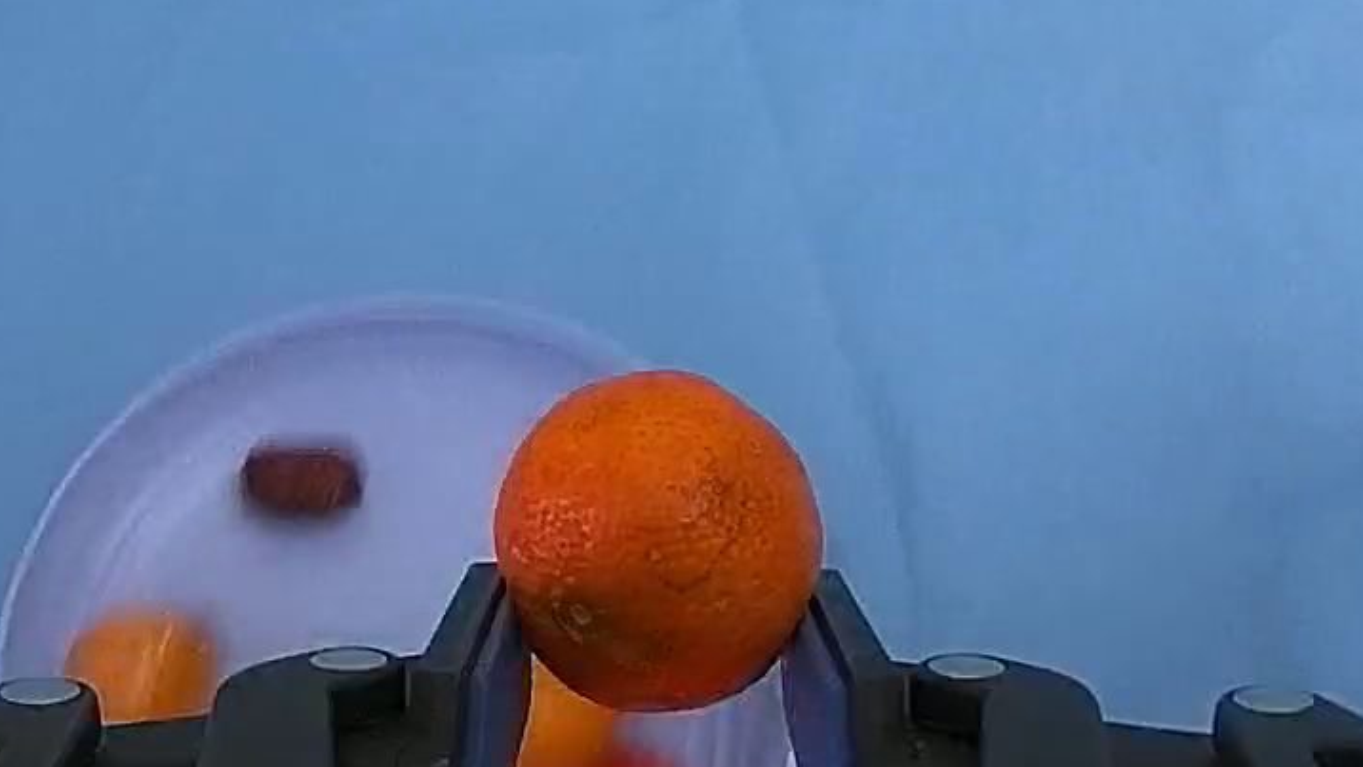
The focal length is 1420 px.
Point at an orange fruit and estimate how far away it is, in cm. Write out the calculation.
Pixel: (657, 528)
Endpoints: (599, 383), (720, 697)
Size in the image = √((720 - 599)² + (697 - 383)²) = 337 px
True size ≈ 3.4 cm
Distance from the camera = focal length · true size / size in the image = 1420 · 3.4 / 337 = 14.3 cm
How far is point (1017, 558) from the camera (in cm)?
35.4
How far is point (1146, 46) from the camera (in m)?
0.451
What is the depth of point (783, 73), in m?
0.450
